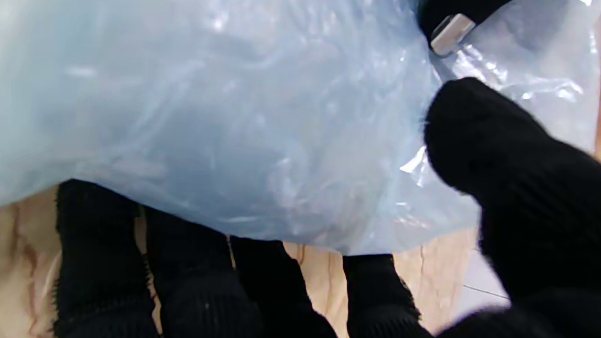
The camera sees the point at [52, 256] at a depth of 11.1 cm.
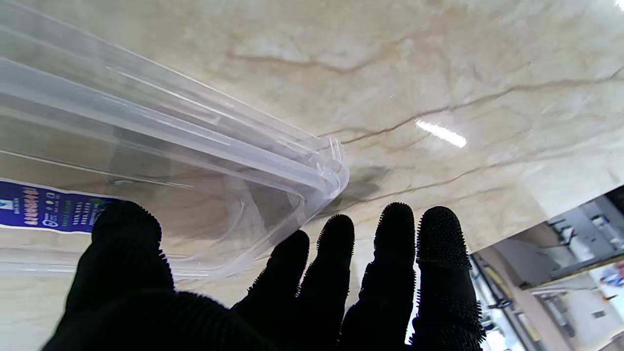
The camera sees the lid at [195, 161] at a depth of 11.1 cm.
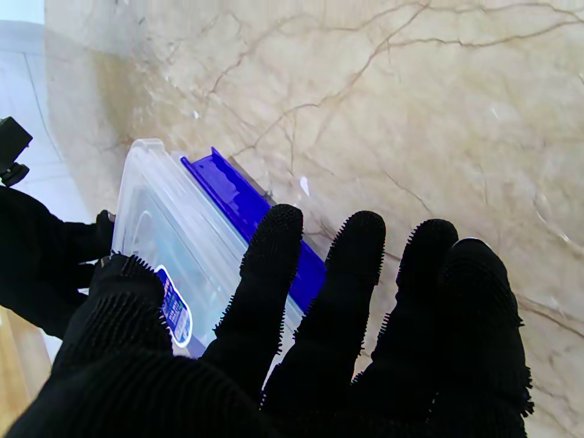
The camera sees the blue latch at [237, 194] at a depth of 23.3 cm.
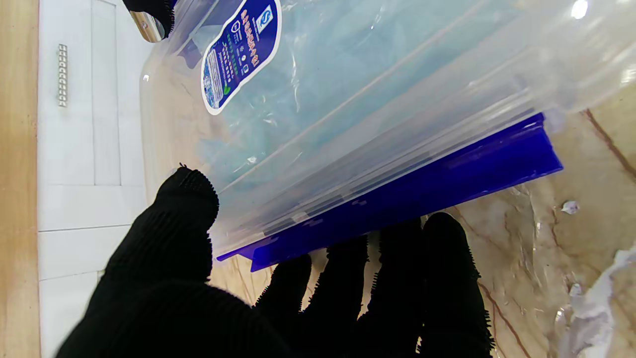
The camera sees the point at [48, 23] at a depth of 31.3 cm.
